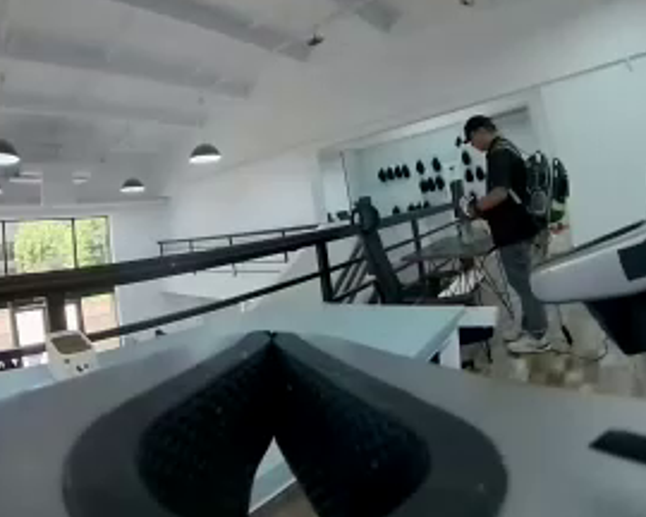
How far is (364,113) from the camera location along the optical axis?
5.126 metres

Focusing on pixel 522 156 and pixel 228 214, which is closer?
pixel 522 156

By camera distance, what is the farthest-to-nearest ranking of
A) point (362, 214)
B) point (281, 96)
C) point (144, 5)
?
point (281, 96) > point (144, 5) > point (362, 214)

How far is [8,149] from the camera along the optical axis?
118.89 inches

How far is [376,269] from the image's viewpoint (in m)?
2.004

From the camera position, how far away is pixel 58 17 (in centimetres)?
290.1

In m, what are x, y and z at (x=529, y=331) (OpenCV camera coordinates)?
(1.445, 0.561, 2.503)

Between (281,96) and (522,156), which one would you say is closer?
(522,156)

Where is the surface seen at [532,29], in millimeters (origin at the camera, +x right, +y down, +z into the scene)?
(2680, -2589, 3585)

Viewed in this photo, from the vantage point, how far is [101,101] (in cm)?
492.7

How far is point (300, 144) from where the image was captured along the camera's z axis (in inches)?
228.49

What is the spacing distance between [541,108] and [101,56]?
19.526 feet

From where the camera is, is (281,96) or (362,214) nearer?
(362,214)

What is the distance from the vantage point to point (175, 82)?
4.931 metres

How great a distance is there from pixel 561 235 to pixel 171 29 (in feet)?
18.667

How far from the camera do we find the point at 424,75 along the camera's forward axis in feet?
14.789

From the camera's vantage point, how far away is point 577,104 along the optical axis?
3.674 meters

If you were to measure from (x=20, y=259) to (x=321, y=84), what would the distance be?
6041 mm

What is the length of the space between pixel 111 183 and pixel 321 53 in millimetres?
4671

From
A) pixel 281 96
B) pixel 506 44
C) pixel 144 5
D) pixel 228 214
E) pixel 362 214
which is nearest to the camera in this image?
pixel 362 214

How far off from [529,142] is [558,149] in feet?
2.031

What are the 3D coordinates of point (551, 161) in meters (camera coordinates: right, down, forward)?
(1.555, -0.569, 2.224)

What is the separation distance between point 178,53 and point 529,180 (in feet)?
16.085
